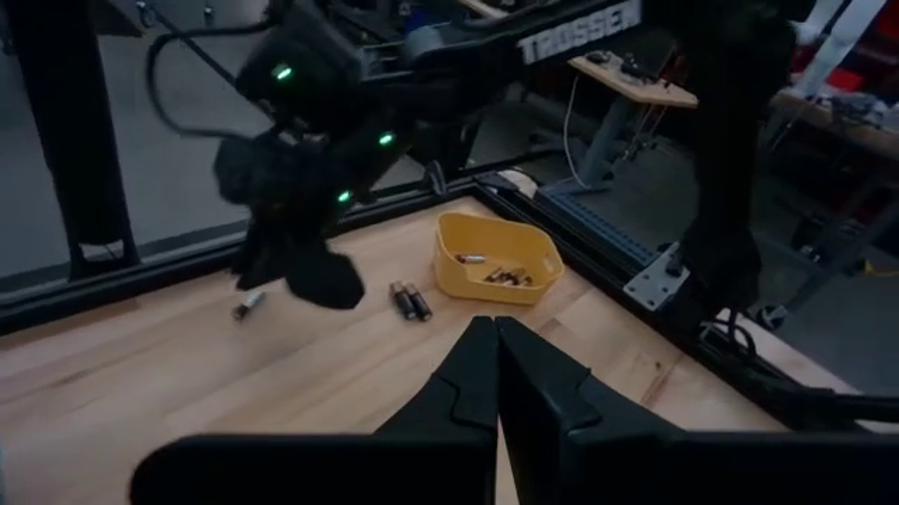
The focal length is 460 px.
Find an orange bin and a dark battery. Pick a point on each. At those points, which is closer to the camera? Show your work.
Orange bin: pixel (513, 244), depth ≈ 61.0 cm
Dark battery: pixel (401, 296), depth ≈ 50.7 cm
Depths: 50.7 < 61.0
Closer to the camera: dark battery
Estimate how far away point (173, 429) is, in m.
0.34
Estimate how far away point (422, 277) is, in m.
0.56
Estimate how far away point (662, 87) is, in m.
2.52
